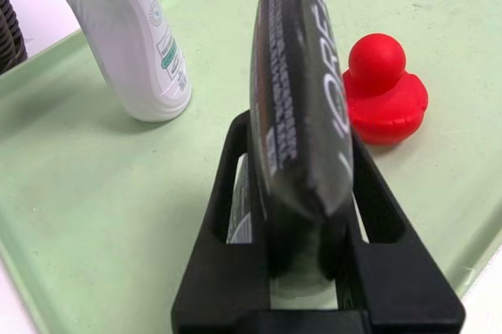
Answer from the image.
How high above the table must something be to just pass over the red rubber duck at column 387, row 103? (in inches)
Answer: 1.8 inches
